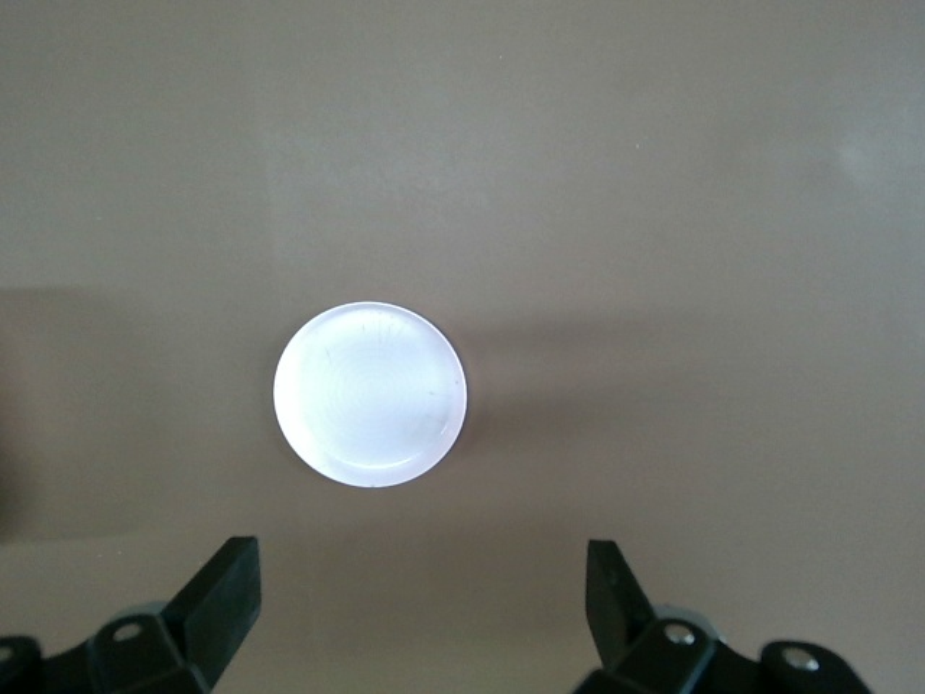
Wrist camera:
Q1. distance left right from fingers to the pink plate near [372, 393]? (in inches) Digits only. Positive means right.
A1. -3.1

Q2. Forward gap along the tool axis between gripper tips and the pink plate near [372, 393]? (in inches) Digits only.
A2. 15.4

